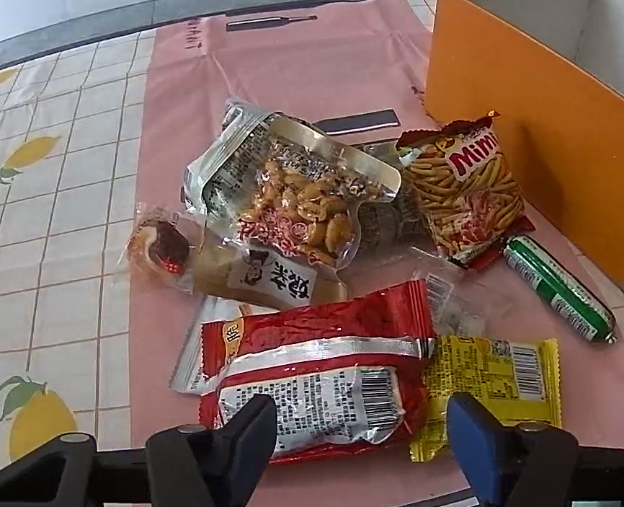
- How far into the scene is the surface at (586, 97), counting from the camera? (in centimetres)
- ~28 centimetres
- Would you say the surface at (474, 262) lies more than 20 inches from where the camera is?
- nope
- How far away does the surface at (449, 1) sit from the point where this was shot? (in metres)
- ~0.35 metres
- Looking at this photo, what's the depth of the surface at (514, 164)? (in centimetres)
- ~37 centimetres
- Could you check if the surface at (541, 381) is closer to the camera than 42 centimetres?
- yep
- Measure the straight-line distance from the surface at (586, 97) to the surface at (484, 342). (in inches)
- ~6 inches
